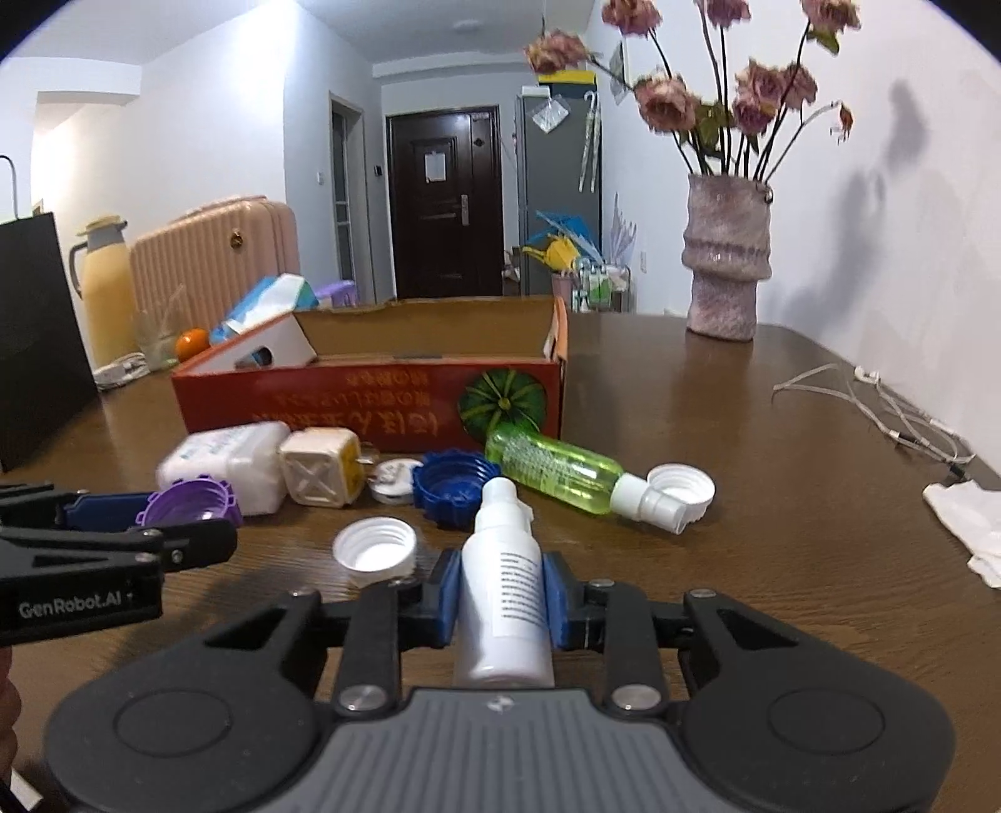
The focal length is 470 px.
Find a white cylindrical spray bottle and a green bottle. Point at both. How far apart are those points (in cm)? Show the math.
White cylindrical spray bottle: at (502, 633), depth ≈ 10.6 cm
Green bottle: at (575, 475), depth ≈ 25.8 cm
Difference across the image ≈ 5.1 cm
Depth difference = 25.8 - 10.6 = 15.2 cm
Straight-line distance = √(difference across the image² + depth difference²) = √(5.1² + 15.2²) = 16.0 cm
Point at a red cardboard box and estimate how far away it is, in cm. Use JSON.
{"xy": [418, 374], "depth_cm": 29.9}
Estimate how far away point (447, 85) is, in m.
3.643
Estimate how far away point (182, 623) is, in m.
0.184
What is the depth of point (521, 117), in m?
2.499
